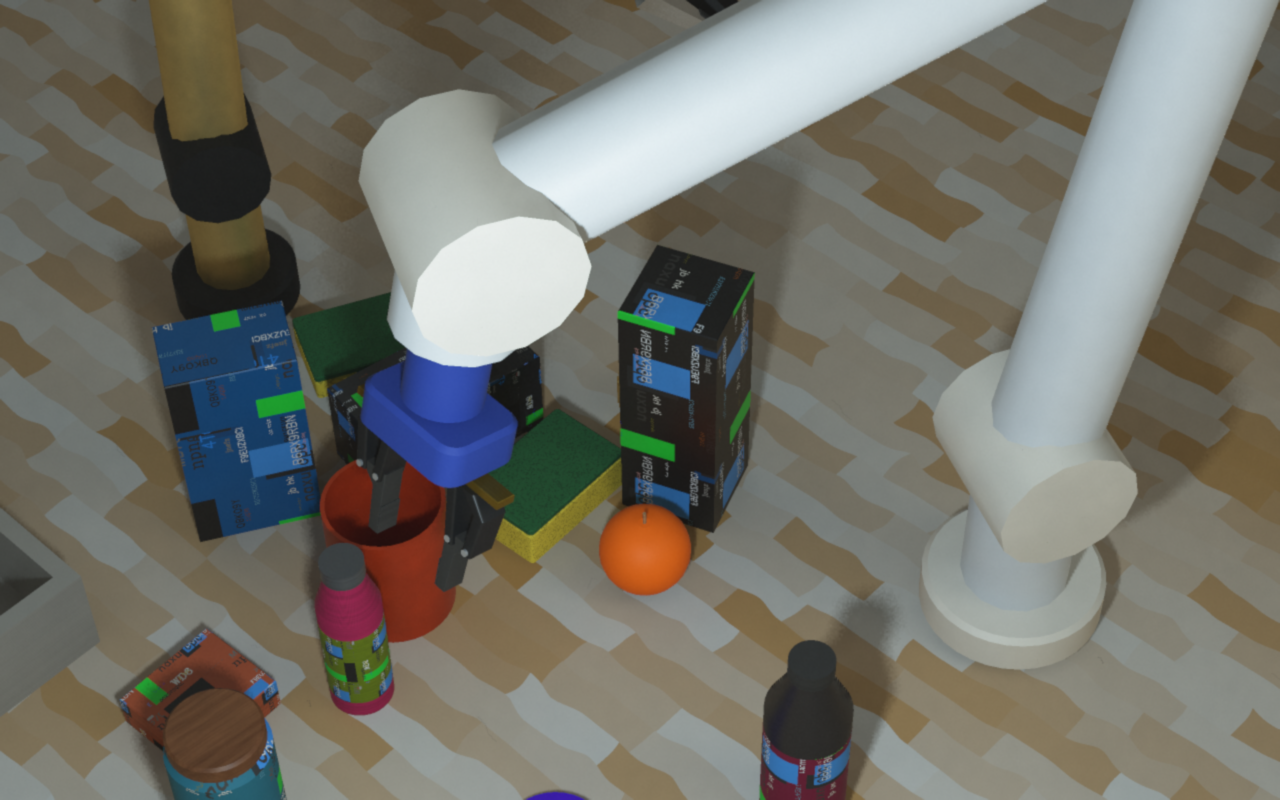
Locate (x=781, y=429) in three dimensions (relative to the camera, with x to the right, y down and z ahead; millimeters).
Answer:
(108, 22, 1828)

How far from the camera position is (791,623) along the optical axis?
1.704 metres

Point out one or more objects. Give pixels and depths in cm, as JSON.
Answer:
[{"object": "box", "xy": [685, 385], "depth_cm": 165.4}]

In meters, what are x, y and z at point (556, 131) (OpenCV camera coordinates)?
(-0.044, -0.141, 1.262)

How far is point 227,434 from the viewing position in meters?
1.685

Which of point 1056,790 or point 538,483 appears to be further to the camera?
point 538,483

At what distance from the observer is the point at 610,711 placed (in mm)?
1655

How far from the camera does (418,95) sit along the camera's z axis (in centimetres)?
209.4

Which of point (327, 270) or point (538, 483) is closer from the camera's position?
point (538, 483)

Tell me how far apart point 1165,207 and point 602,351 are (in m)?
0.593

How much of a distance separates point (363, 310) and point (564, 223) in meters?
0.653

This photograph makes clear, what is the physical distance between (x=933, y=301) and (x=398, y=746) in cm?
58.1

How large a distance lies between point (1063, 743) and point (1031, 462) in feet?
0.716

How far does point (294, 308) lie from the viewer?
1920 millimetres

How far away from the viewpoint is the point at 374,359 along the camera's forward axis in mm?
1847

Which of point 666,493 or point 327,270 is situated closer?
point 666,493

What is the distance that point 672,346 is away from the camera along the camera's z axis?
163.0 centimetres

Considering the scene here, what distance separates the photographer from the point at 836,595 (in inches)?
67.75
